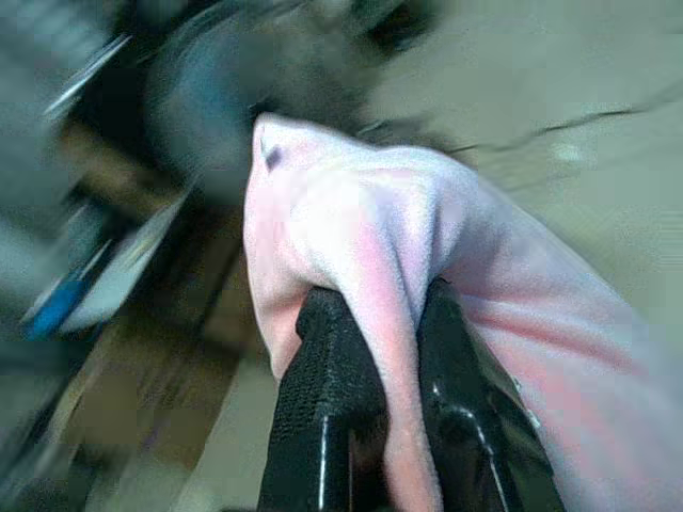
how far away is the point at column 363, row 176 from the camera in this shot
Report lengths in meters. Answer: 0.096
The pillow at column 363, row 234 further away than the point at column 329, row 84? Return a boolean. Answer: false
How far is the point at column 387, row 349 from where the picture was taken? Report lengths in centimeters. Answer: 6.5
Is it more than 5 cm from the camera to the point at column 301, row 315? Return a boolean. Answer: true
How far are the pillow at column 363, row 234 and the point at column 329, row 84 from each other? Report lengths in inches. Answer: 35.5
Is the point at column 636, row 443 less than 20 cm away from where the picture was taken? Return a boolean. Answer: true
